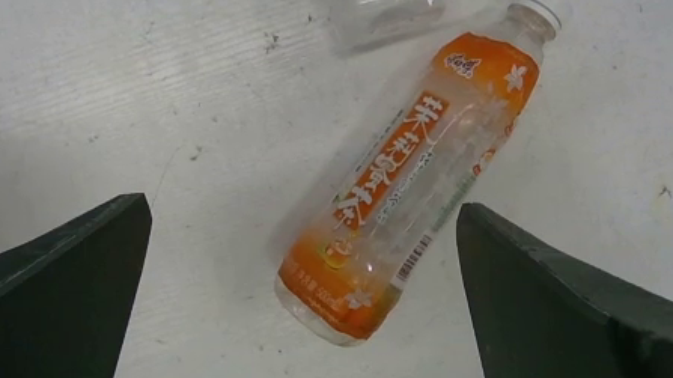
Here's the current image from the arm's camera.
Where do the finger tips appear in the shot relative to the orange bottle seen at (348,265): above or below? Above
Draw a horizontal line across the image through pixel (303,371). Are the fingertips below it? No
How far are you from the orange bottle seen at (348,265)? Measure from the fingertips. Around 6.0 in
